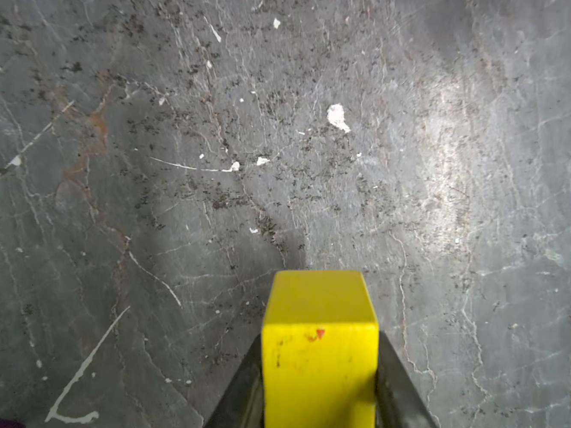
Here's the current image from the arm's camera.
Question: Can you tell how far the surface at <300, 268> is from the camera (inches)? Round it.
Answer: 5 inches

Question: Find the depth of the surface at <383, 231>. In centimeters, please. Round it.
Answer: 13 centimeters

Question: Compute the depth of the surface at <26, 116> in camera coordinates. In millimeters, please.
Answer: 135 millimeters

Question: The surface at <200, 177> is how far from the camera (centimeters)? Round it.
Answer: 13 centimeters

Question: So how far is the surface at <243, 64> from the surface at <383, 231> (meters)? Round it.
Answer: 0.09 meters

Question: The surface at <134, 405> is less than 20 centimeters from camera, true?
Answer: yes

